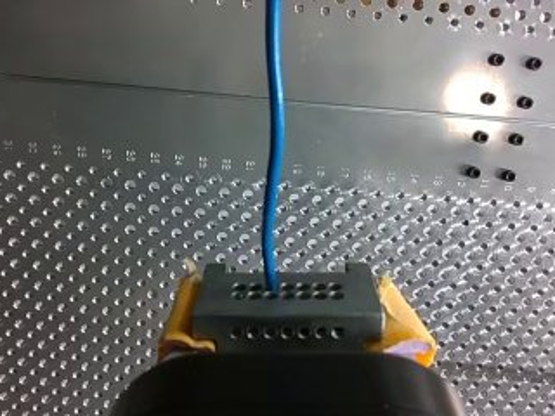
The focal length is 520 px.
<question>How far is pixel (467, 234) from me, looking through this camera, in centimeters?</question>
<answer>45.9 centimeters</answer>
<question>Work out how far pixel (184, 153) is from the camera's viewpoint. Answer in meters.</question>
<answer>0.438 meters</answer>
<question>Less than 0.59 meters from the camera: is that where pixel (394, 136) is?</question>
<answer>Yes</answer>
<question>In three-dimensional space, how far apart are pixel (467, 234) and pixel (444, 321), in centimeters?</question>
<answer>8.6 centimeters</answer>
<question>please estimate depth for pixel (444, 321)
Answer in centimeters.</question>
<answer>48.3 centimeters</answer>
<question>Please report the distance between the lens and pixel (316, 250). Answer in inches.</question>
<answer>18.2 inches</answer>
